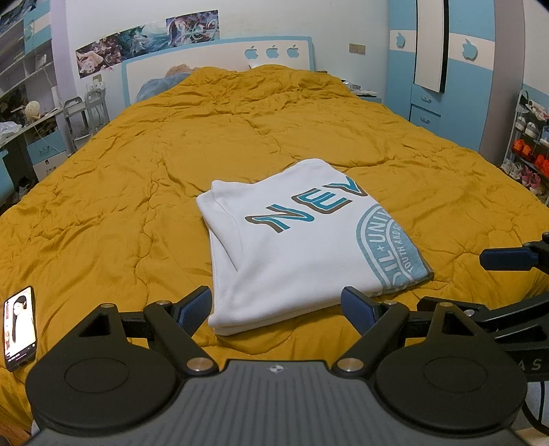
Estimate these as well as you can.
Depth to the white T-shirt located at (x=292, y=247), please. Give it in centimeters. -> Estimated at 29 cm.
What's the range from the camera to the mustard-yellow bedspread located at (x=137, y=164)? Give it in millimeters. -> It's 636 mm away.
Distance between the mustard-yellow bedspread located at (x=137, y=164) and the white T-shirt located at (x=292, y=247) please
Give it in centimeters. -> approx 58 cm
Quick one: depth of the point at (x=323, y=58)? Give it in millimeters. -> Approximately 1847 mm.
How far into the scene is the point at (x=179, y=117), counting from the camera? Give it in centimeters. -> Its depth is about 111 cm.
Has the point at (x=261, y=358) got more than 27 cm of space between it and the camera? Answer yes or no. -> no
